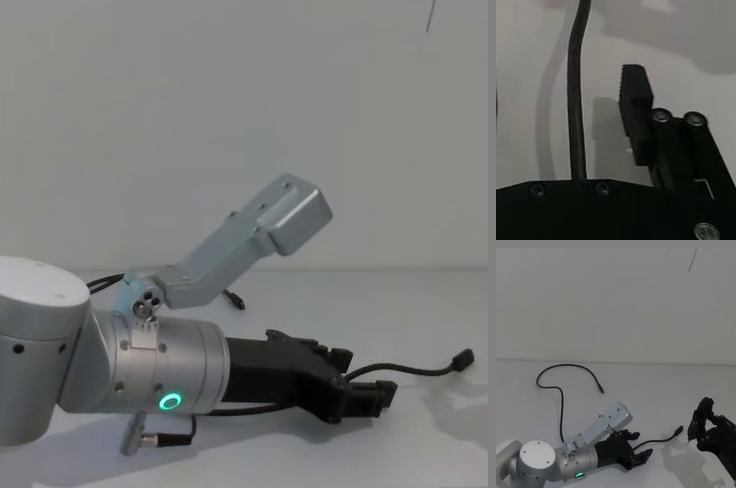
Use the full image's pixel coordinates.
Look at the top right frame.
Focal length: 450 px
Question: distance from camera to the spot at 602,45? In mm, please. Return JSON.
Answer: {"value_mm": 209}

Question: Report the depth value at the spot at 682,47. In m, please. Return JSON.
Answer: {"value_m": 0.207}

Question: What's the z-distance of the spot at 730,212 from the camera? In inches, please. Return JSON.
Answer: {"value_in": 4.5}

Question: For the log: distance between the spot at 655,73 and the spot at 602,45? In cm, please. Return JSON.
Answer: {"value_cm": 2.9}

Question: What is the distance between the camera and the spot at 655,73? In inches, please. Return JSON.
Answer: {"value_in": 7.9}

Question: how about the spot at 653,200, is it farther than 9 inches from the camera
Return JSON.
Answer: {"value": false}

